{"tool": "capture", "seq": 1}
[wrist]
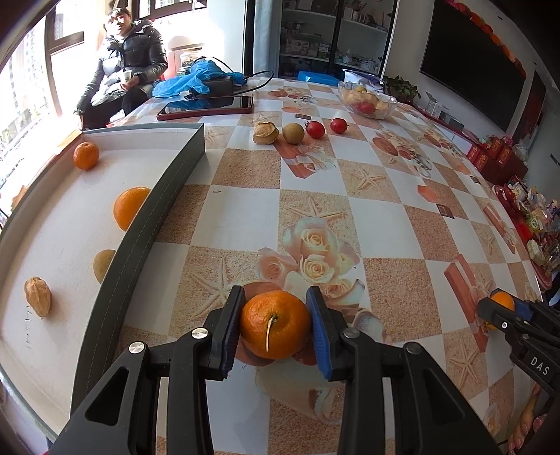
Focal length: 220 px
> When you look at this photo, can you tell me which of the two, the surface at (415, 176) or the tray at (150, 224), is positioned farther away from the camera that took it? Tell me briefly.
The surface at (415, 176) is deeper.
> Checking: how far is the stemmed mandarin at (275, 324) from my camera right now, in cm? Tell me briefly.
I'd say 9.0cm.
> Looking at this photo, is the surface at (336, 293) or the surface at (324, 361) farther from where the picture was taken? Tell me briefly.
The surface at (336, 293), by depth.
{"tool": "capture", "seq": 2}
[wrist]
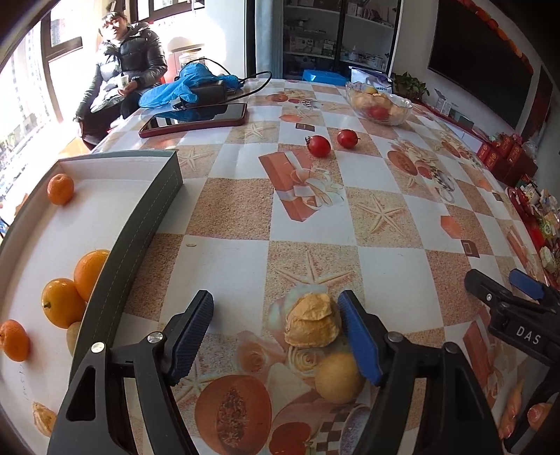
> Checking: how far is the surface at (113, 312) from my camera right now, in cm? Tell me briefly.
Around 9.9cm.
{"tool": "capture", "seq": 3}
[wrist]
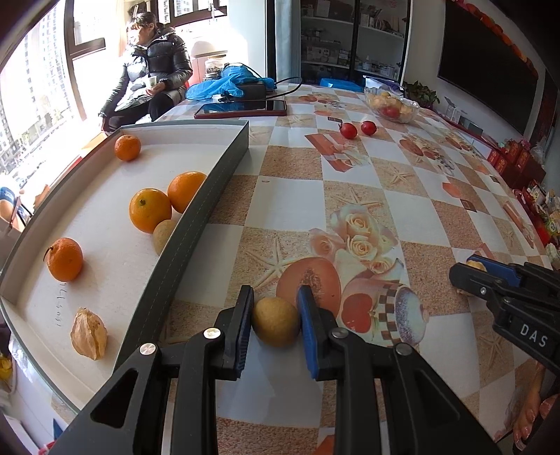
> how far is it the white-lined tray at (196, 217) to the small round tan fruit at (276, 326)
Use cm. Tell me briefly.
Somewhere around 8.8cm.
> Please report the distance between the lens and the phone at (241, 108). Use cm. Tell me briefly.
31.6cm or so.
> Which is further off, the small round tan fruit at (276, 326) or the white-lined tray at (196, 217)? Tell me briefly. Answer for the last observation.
the white-lined tray
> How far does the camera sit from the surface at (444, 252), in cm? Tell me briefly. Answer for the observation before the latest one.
Somewhere near 14.6cm.
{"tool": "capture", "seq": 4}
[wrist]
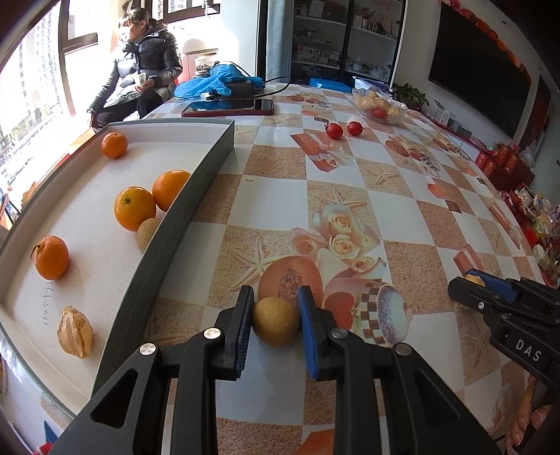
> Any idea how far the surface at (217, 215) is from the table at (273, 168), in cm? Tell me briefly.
8.3cm or so.
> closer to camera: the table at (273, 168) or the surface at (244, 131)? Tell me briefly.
That's the table at (273, 168).
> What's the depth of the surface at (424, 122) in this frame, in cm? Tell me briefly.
Maybe 42.8cm.
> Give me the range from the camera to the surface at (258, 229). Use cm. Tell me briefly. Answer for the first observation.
I'd estimate 15.8cm.
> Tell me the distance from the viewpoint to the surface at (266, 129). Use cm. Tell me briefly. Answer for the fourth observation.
It's about 27.3cm away.
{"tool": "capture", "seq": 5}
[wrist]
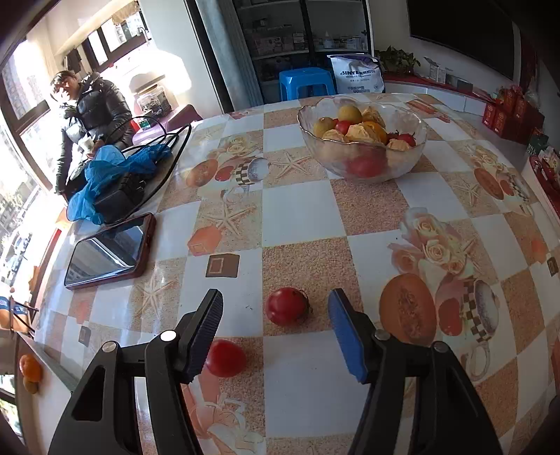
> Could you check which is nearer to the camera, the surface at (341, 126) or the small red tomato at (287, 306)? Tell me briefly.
The small red tomato at (287, 306) is closer.
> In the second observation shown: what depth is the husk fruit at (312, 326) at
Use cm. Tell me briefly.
It's roughly 10.0cm from the lens.
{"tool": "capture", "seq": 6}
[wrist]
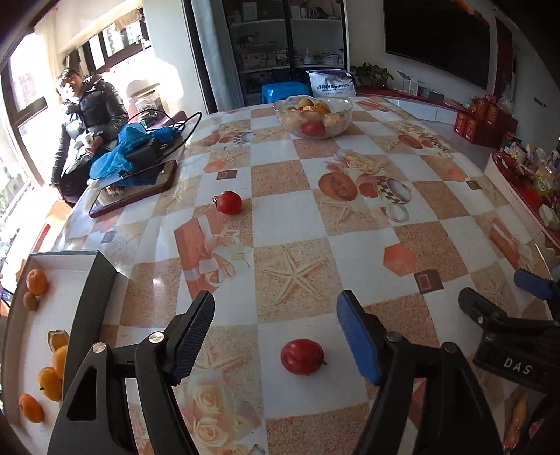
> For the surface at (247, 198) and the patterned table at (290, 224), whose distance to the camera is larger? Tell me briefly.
I'd go with the surface at (247, 198).
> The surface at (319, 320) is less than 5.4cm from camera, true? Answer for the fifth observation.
No.
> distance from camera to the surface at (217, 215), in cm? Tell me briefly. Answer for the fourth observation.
Maybe 16.7cm.
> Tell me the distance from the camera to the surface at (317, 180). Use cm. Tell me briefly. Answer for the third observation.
Maybe 19.8cm.
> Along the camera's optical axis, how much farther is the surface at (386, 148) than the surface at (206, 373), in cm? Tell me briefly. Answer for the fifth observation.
Roughly 2.1cm farther from the camera.
